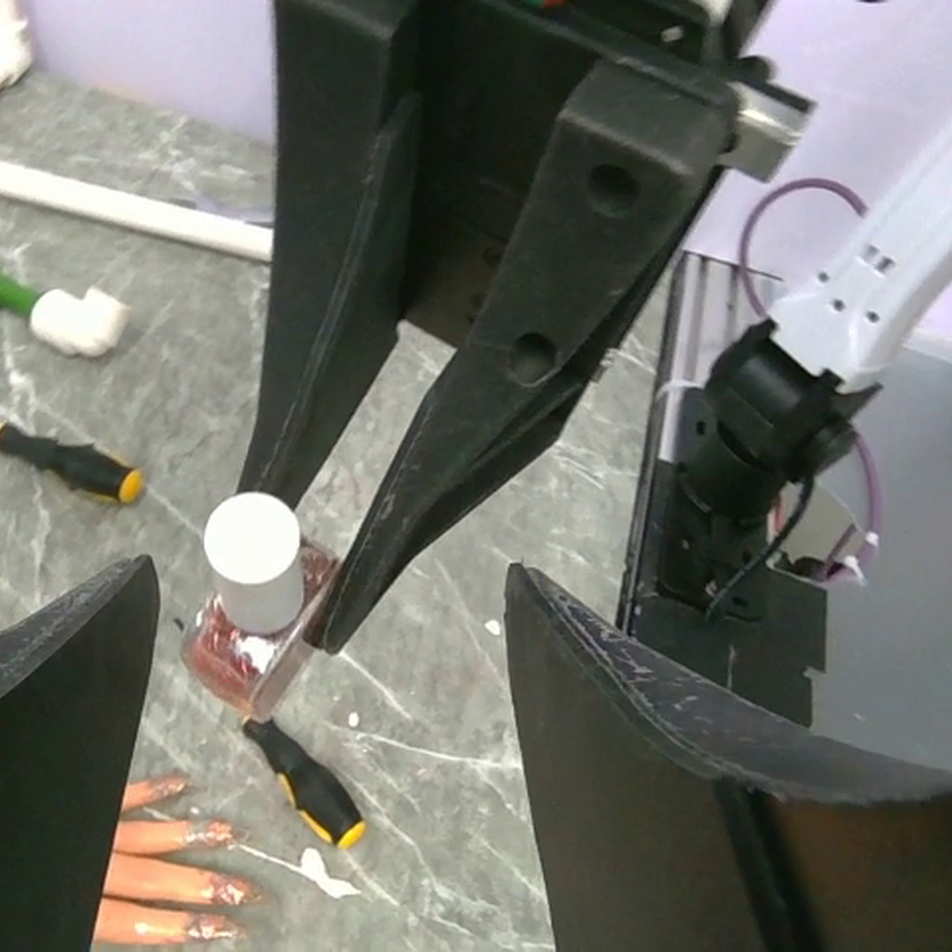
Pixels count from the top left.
<question>If this photo were flipped left to right, would the bottle @ column 272, row 566 appear to the left or right of the longer screwdriver @ column 98, row 475?</question>
<answer>Left.</answer>
<question>Tap the bottle @ column 272, row 566 on its side nearest the longer screwdriver @ column 98, row 475. Does it scoot right or left as the camera sees it?</question>
<answer>Right.</answer>
